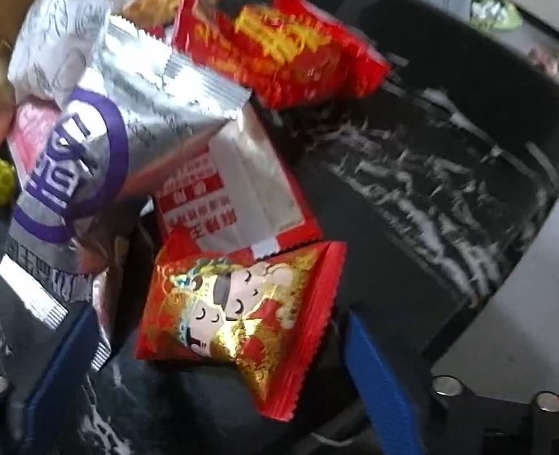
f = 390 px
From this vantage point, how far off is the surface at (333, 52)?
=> Approximately 5.8in.
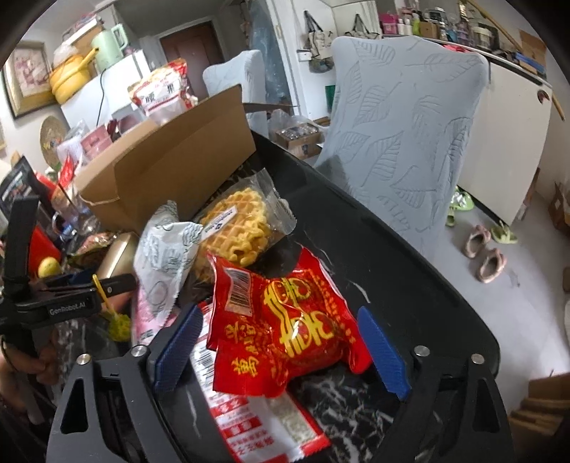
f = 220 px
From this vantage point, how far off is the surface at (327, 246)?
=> Approximately 7.3in.
